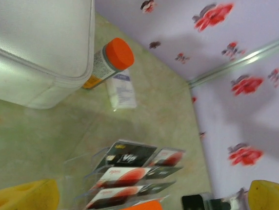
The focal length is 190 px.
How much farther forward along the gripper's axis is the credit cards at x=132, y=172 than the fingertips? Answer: 13.9 cm
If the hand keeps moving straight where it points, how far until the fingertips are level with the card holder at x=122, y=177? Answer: 13.1 cm
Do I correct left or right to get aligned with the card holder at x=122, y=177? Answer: Left
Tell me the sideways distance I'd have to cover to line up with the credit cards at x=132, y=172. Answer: 3.1 cm left
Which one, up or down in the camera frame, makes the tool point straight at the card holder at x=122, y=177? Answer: Down
